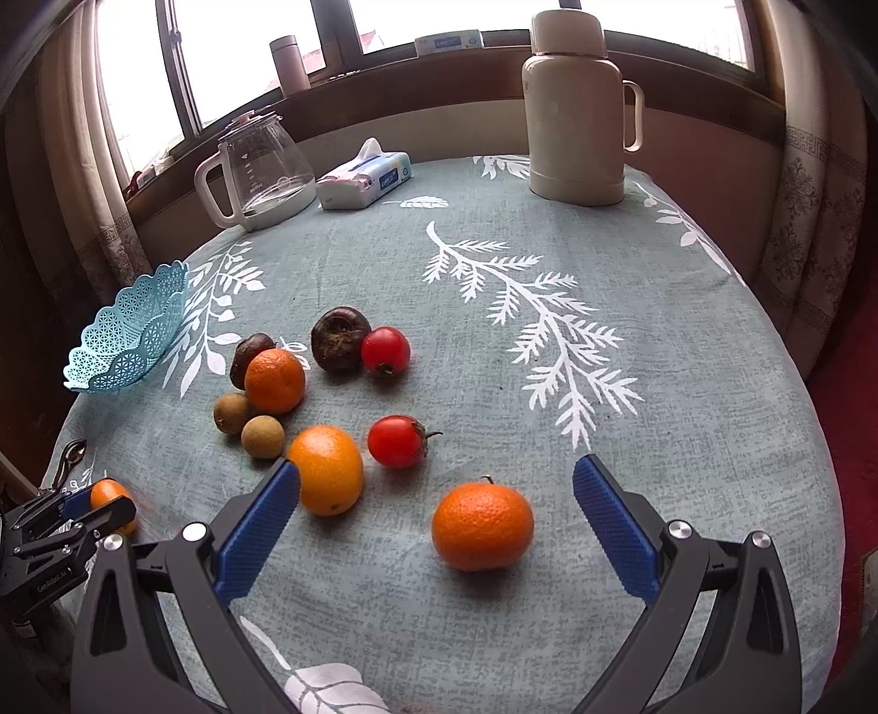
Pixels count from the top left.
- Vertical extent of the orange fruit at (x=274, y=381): 32mm
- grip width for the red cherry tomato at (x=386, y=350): 28mm
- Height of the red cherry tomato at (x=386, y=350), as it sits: 21mm
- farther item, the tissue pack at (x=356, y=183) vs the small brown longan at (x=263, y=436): the tissue pack
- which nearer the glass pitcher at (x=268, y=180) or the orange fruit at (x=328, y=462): the orange fruit
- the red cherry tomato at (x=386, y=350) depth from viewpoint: 191mm
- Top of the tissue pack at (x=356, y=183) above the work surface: 56mm
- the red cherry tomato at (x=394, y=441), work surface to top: 20mm
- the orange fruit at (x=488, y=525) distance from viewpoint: 103mm
